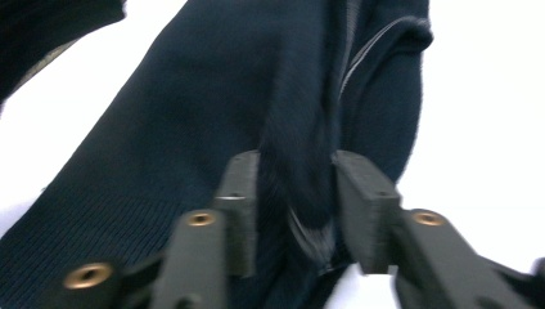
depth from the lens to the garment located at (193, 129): 19 cm
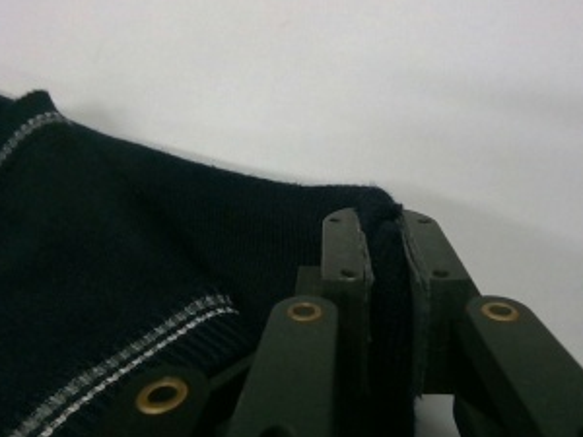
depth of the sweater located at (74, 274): 13 cm
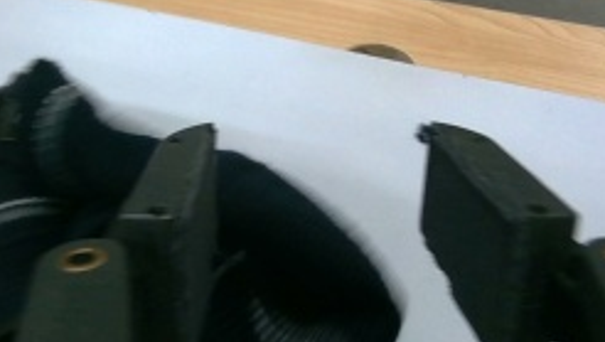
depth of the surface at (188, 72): 30 cm
